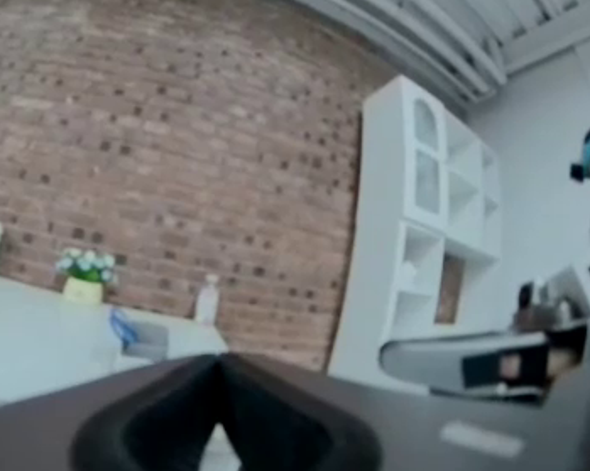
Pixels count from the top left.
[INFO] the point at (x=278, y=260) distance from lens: 104.9 cm
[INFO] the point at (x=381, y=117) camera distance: 115.0 cm
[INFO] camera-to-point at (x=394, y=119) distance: 107.7 cm
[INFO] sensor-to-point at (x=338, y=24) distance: 136.4 cm
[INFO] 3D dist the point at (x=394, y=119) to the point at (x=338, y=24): 85.5 cm
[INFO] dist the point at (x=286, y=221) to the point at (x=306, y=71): 78.7 cm
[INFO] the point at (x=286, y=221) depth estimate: 107.6 cm
